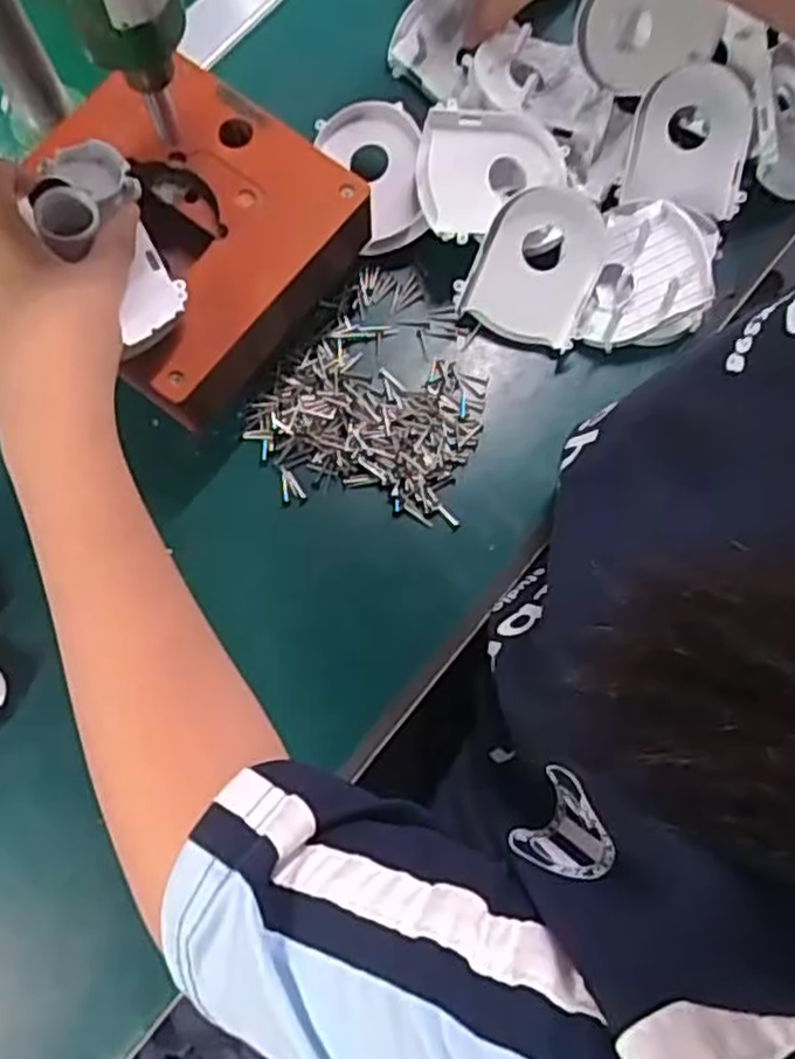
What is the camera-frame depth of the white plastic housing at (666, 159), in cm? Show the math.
Opposite edges: (711, 62), (683, 208)
Physical span parallel to the image plane ≈ 8.6 cm
Span in the image = √((711 - 683)² + (208 - 62)²) = 149 px
Focal length ≈ 830 px
Distance from the camera = focal length × physical span / span in the image = 830 × 8.6 / 149 = 47.9 cm
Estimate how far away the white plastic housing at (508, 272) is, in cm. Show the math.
Opposite edges: (571, 188), (511, 342)
Physical span parallel to the image plane ≈ 9.0 cm
Span in the image = √((571 - 511)² + (342 - 188)²) = 165 px
Distance from the camera = focal length × physical span / span in the image = 830 × 9.0 / 165 = 45.3 cm
